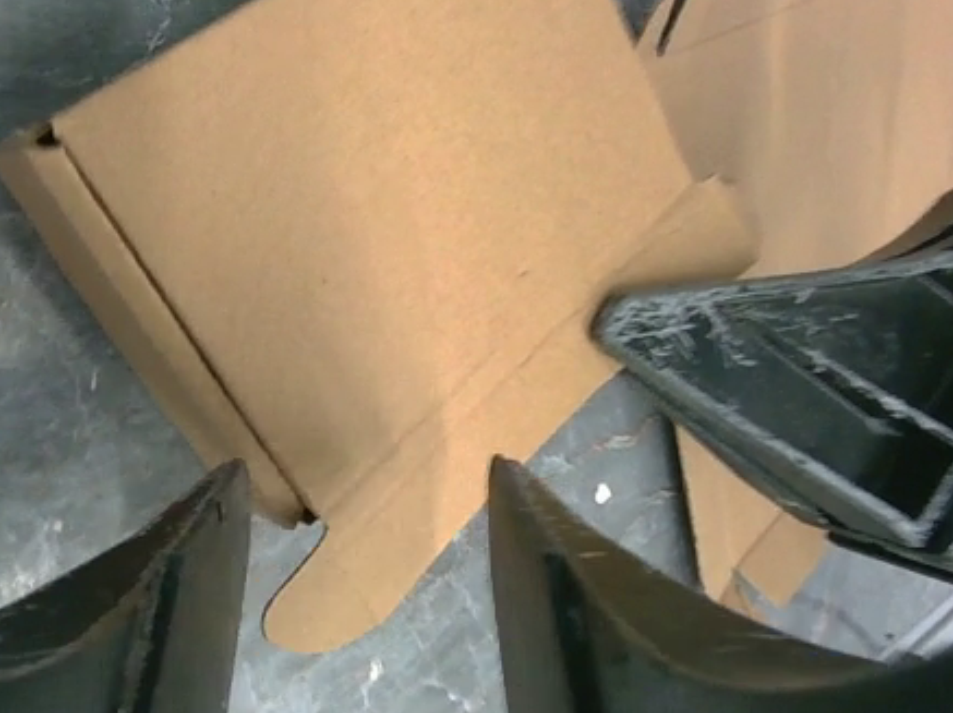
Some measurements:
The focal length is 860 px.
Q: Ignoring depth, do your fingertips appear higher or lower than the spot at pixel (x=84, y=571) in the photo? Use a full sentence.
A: In the photo, the fingertips appear higher than the spot at pixel (x=84, y=571).
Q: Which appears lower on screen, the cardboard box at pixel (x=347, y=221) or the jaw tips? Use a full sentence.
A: In the 2D image, the jaw tips appear lower than the cardboard box at pixel (x=347, y=221).
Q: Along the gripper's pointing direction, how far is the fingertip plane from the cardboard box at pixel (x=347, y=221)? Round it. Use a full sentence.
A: Along where the gripper points, the separation between its tips and the cardboard box at pixel (x=347, y=221) is 4 cm.
